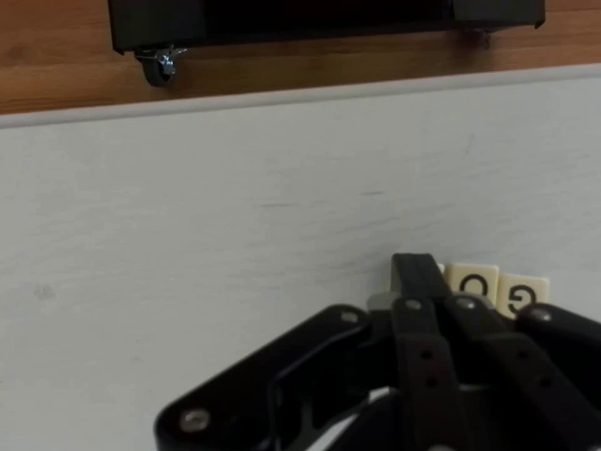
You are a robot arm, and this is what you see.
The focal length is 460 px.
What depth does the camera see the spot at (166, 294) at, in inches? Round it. 7 in
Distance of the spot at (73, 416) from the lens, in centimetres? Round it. 19 cm
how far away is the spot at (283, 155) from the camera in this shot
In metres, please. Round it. 0.18 m
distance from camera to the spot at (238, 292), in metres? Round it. 0.18 m
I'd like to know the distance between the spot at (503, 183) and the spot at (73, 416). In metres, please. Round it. 0.19 m
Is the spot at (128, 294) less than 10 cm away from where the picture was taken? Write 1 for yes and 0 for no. 0
